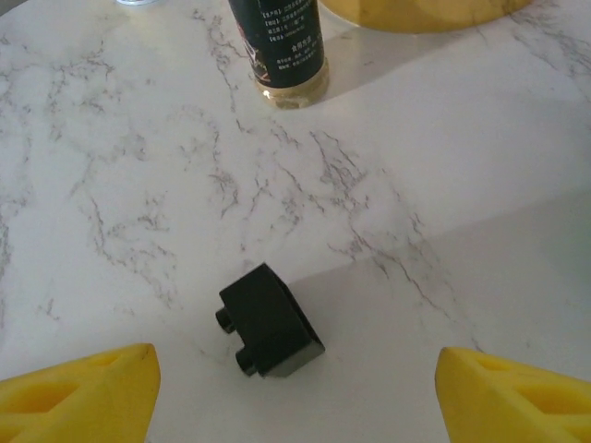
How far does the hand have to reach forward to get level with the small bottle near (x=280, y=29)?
9.9 cm
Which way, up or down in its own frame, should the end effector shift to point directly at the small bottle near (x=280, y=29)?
up
